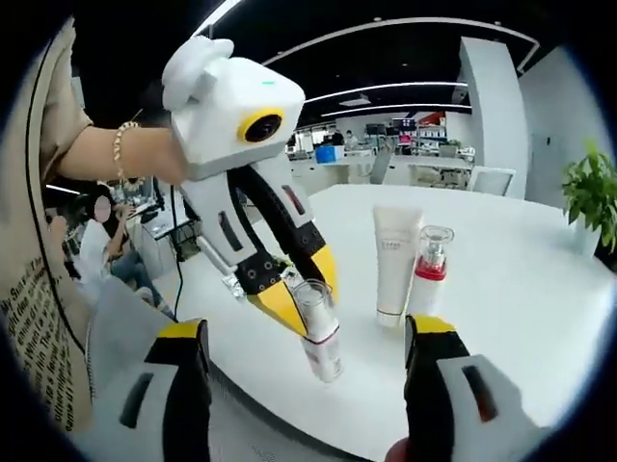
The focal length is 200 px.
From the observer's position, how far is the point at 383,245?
8.98 inches

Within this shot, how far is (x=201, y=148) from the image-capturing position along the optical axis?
8.6 centimetres

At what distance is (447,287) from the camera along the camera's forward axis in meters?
0.31

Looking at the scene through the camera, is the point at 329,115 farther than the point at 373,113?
Yes

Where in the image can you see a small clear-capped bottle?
[318, 327]

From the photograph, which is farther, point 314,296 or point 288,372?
point 288,372

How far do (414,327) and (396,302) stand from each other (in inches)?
6.97

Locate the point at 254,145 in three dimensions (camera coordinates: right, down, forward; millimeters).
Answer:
(-29, -48, 105)

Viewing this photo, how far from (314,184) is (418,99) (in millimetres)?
4190

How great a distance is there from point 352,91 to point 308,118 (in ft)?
5.40

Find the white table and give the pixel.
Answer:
(540, 289)

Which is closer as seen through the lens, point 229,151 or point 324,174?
point 229,151

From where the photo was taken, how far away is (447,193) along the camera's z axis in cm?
82.7

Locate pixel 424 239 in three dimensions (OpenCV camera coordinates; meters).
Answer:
(0.128, 0.009, 0.194)

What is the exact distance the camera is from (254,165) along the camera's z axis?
0.14m

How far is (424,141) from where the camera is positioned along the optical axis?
13.547ft

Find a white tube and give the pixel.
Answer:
(395, 262)

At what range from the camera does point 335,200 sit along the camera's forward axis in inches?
37.43

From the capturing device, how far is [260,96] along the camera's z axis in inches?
3.06

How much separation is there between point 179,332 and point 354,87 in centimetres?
508.7

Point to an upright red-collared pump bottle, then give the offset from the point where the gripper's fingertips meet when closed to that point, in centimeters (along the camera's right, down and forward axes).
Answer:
(430, 272), offset (12.2, -1.0, 5.8)
